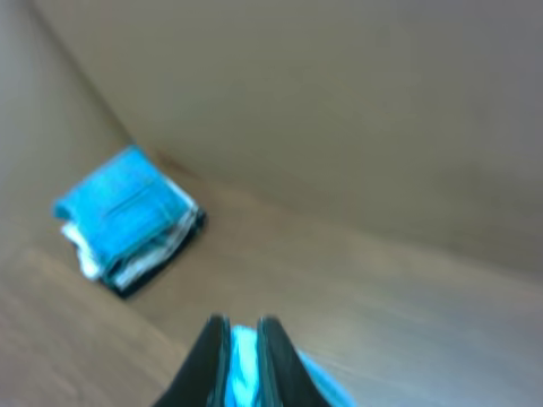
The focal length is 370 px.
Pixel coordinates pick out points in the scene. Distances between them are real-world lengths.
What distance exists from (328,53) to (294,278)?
0.407 metres

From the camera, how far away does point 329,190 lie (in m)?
0.723

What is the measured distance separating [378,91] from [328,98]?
0.256 feet

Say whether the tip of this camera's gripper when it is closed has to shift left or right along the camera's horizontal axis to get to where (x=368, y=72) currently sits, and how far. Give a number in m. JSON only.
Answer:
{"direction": "right", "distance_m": 0.133}

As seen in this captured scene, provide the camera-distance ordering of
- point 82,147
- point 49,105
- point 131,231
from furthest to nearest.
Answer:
point 82,147 → point 49,105 → point 131,231

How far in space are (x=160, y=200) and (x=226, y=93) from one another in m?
0.255

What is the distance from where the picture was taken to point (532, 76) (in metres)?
0.401

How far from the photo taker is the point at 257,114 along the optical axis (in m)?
0.660

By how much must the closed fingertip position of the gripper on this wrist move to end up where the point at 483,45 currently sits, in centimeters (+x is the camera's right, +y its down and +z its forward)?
(22.9, -20.0, 30.5)

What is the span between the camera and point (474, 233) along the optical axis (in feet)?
2.016

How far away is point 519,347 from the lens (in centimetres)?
55.8

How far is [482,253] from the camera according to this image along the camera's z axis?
639mm

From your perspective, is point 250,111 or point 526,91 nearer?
point 526,91

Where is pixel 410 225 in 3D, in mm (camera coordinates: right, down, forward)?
(248, 39, 681)

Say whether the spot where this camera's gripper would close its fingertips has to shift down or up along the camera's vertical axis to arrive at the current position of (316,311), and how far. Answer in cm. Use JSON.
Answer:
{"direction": "down", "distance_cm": 15.6}

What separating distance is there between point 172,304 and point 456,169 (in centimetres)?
55.4

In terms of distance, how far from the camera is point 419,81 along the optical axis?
0.464 meters

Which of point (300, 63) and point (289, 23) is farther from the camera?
point (300, 63)

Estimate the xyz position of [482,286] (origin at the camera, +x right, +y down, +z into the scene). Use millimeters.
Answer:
(345, 137, 629)

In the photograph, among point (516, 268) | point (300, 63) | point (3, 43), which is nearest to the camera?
point (300, 63)

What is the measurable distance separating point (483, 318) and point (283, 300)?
1.050 ft

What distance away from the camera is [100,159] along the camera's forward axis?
40.87 inches

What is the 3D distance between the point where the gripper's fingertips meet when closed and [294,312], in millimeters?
591

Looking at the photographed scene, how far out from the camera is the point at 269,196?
85.5 cm

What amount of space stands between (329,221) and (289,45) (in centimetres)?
38.9

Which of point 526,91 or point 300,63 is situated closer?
point 526,91

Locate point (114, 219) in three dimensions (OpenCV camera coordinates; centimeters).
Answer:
(-32.4, 3.4, 73.5)
